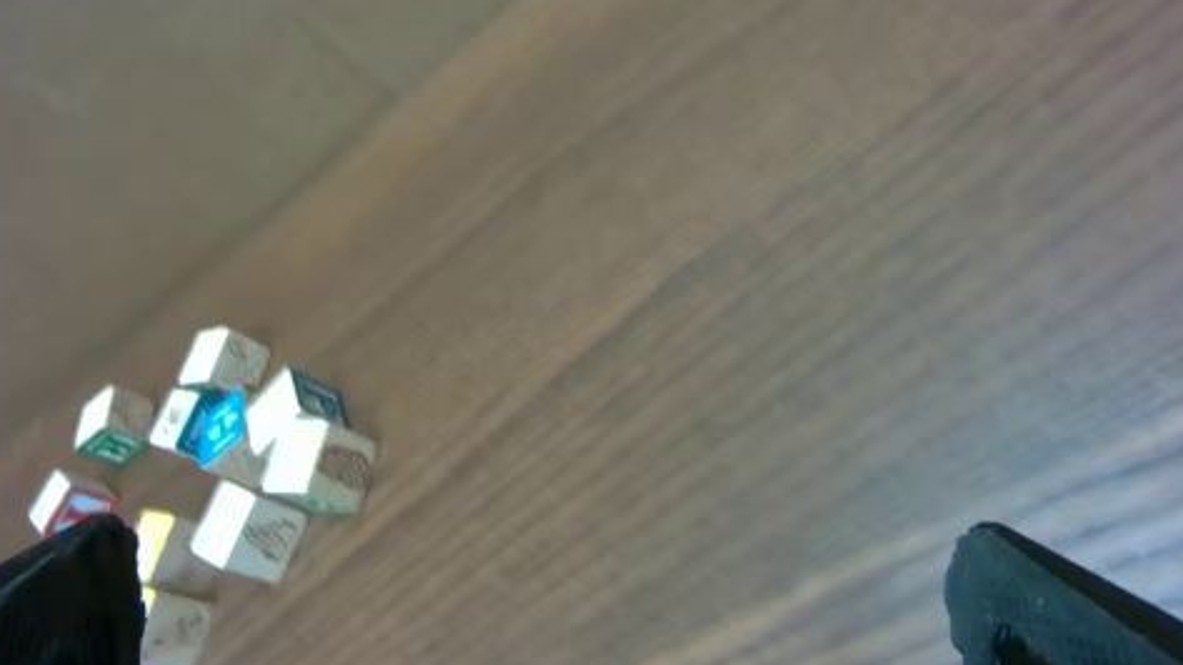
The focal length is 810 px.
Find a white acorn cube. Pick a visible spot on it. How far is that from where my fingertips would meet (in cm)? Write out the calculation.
Where the fingertips would meet: at (561, 561), depth ≈ 9.5 cm
White acorn cube: at (251, 528), depth ≈ 33.3 cm
Forward = object depth - fingertip depth = 33.3 - 9.5 = 23.8 cm
Right of the fingertips ≈ -12.8 cm
Down from the fingertips ≈ 7.4 cm
Straight-line distance = √(forward² + right² + down²) = √(23.8² + (-12.8)² + 7.4²) = 28.0 cm
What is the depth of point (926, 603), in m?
0.192
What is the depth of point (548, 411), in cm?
29.9
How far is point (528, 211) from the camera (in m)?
0.368
